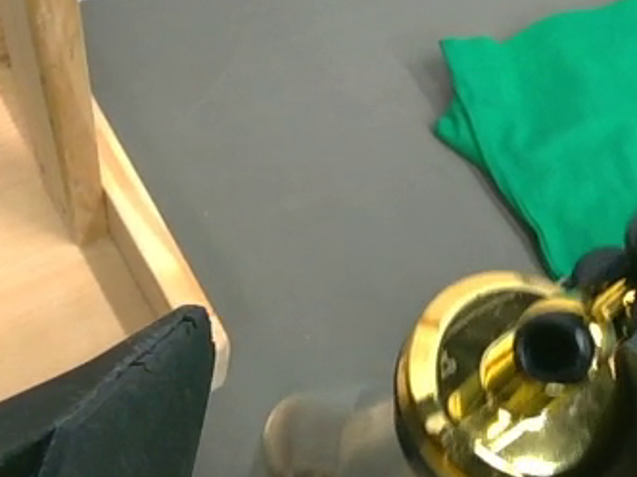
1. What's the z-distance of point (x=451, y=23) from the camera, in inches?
~20.3 inches.
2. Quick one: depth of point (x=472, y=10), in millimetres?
~525 millimetres.
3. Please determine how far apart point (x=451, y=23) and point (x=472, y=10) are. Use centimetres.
~2.4 centimetres.
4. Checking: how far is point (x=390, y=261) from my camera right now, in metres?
~0.415 metres.
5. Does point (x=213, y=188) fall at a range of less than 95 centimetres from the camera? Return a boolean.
True
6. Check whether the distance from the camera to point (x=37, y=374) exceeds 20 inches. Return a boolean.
False
